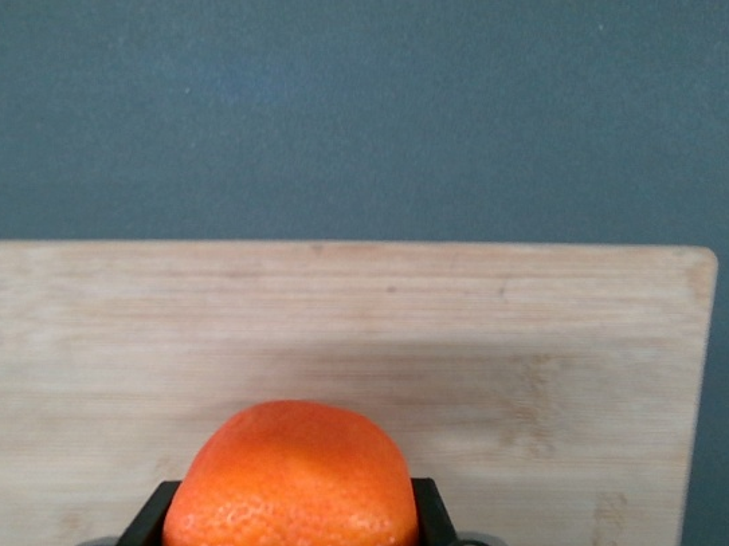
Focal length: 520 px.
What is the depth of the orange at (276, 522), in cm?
12.3
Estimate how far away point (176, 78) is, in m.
0.169
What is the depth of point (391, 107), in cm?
17.1
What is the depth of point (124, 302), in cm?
16.9
